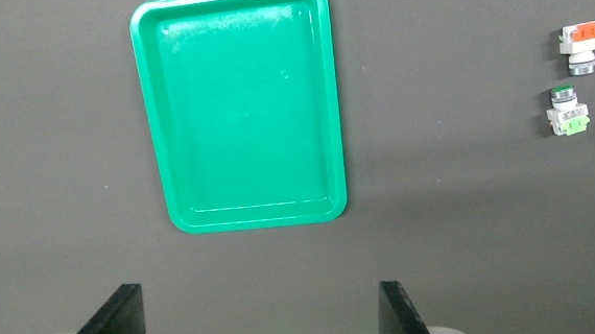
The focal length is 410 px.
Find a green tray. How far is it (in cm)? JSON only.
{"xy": [235, 63], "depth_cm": 56.5}
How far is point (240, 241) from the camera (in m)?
0.638
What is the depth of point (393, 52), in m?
0.549
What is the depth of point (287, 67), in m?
0.562
